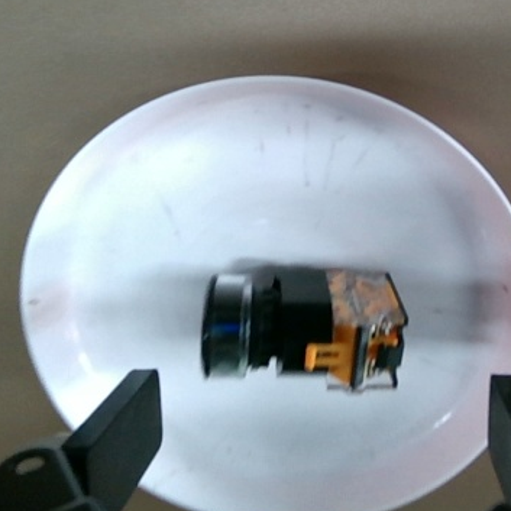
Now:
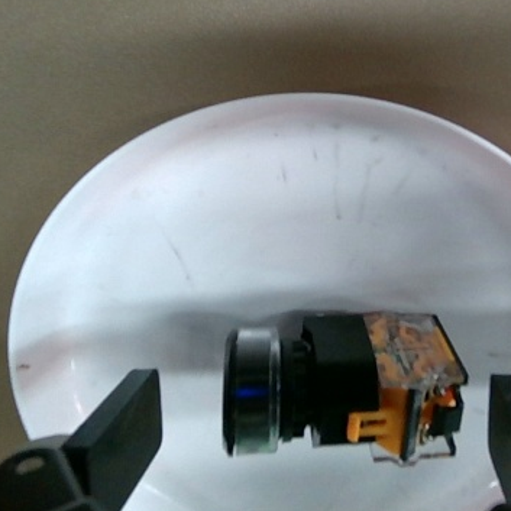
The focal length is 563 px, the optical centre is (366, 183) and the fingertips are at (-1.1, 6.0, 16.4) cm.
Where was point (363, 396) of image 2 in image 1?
[319, 331]
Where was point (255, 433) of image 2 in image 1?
[227, 357]
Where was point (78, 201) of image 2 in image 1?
[84, 163]
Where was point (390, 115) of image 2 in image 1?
[355, 99]
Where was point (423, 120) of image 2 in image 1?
[384, 106]
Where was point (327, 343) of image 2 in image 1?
[292, 289]
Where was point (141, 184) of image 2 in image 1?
[139, 150]
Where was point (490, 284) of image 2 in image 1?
[436, 251]
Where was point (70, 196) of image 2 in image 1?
[78, 156]
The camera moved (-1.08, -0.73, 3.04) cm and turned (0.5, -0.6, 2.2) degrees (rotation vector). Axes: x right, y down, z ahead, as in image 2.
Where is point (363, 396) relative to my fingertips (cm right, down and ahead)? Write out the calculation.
Match in image 1: (319, 331)
Lens distortion: small
With the camera's turn undone = (319, 331) rotated by (-0.5, 0.6, -2.2) degrees = (331, 338)
Shift in y = 338 − 396 = -58 px
Pixels from centre = 338 − 183 = 155 px
Depth = (focal length × move down − pixels from centre × move ahead) ÷ shift = (563 × (-0.73) − 155 × 3.04) ÷ (-58) = (-410.99 − 471.2) ÷ (-58) = -882.19 ÷ (-58) = 15.2 cm
Right of the camera = (x − centre x) × depth ÷ focal length = (363 − 366) × 15.2 ÷ 563 = -0.1 cm
Down from the camera = (y − centre y) × depth ÷ focal length = (396 − 183) × 15.2 ÷ 563 = 5.8 cm
Offset = (right, down, depth) − fingertips = (-0.1, 5.8, 15.2) − (-1.1, 6.0, 16.4) = (1.0, -0.2, -1.2) cm
Between the fingers? yes
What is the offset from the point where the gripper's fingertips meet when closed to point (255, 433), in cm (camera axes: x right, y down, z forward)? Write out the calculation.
Match in image 1: (227, 357)
Lens distortion: small
With the camera's turn undone = (227, 357) rotated by (-0.5, 0.6, -2.2) degrees = (240, 367)
Shift in y = 367 − 433 = -66 px
Pixels from centre = 367 − 183 = 184 px
Depth = (focal length × move down − pixels from centre × move ahead) ÷ shift = (563 × (-0.73) − 184 × 3.04) ÷ (-66) = (-410.99 − 559.36) ÷ (-66) = -970.35 ÷ (-66) = 14.7 cm
Right of the camera = (x − centre x) × depth ÷ focal length = (255 − 366) × 14.7 ÷ 563 = -2.9 cm
Down from the camera = (y − centre y) × depth ÷ focal length = (433 − 183) × 14.7 ÷ 563 = 6.5 cm
Offset = (right, down, depth) − fingertips = (-2.9, 6.5, 14.7) − (-1.1, 6.0, 16.4) = (-1.8, 0.5, -1.7) cm
Between the fingers? yes
